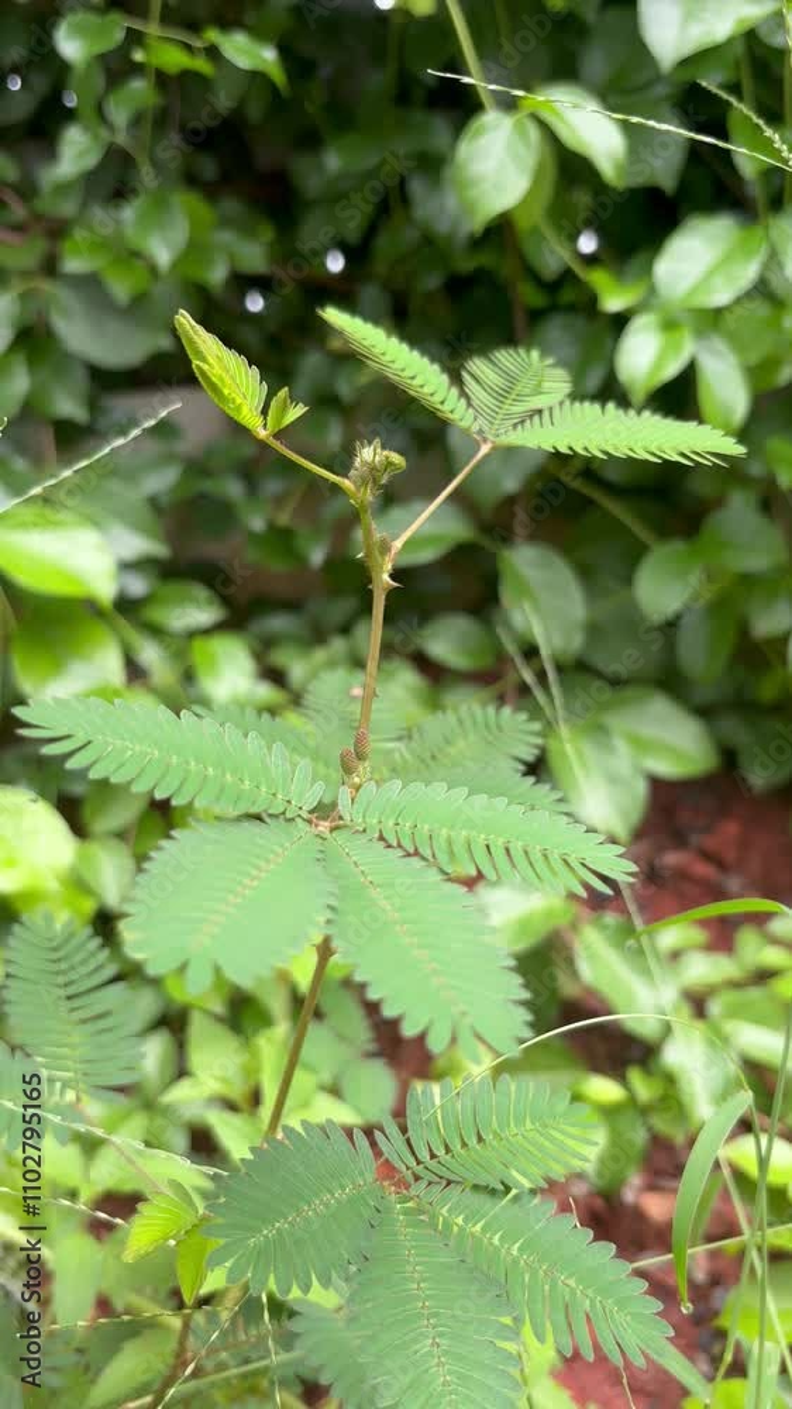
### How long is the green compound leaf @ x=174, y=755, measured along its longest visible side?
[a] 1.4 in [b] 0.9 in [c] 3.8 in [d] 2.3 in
d

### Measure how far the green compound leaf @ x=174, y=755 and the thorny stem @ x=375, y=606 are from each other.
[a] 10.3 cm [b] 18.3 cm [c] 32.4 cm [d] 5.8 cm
d

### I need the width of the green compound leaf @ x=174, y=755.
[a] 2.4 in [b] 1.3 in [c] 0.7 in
c

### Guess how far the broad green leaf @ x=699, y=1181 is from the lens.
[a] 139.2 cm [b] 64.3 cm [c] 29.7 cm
c

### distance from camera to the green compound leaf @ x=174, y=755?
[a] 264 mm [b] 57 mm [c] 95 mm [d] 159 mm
a

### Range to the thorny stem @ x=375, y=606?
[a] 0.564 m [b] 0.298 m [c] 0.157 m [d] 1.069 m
b

